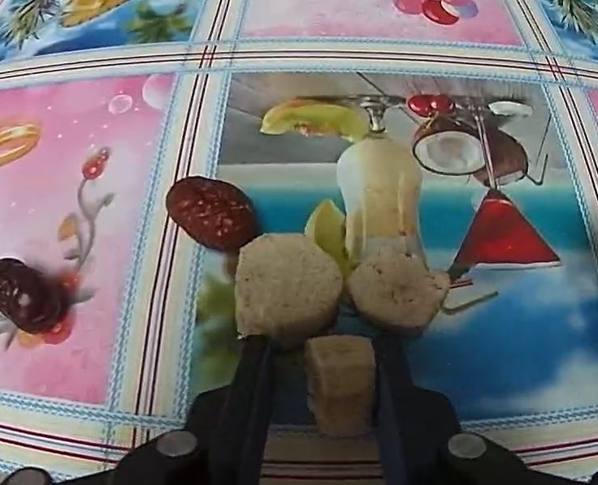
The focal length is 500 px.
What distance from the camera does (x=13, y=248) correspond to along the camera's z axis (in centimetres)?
14.8

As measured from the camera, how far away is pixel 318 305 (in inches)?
4.83

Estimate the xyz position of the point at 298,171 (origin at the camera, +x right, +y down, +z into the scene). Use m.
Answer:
(0.000, -0.023, 0.160)

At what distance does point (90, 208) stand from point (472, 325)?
12.4 cm

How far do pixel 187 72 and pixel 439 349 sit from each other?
0.453 ft

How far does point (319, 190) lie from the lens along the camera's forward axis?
6.16 inches

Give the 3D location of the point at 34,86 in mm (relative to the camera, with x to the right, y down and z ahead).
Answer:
(-116, -67, 188)

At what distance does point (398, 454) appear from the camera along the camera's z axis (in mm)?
78

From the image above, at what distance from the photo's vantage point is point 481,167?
16.0cm

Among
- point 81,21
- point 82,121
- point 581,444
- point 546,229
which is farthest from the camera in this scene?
point 81,21

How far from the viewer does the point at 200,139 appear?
0.551 feet

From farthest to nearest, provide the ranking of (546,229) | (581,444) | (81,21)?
(81,21)
(546,229)
(581,444)

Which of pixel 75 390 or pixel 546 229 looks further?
pixel 546 229

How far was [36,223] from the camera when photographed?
15.3 centimetres

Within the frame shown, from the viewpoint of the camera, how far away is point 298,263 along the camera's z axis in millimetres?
127

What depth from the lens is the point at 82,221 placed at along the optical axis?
0.153 metres

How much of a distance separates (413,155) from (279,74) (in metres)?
0.061

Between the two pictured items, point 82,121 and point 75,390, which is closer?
point 75,390

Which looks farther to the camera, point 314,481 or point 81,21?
point 81,21

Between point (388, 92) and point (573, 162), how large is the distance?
0.240ft

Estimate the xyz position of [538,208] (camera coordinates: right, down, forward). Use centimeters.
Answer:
(7.9, -1.1, 15.1)

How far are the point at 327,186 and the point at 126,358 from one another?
80mm
